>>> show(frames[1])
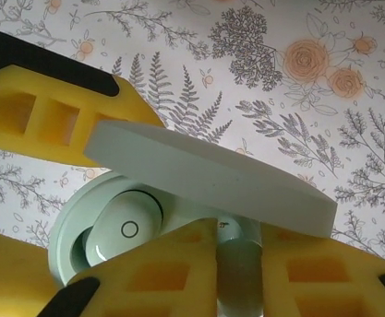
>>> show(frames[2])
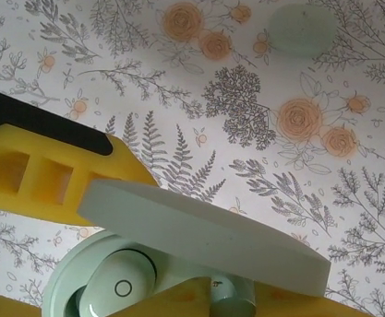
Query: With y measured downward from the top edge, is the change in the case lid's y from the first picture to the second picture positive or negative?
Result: Positive
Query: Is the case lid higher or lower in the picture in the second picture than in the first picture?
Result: Lower
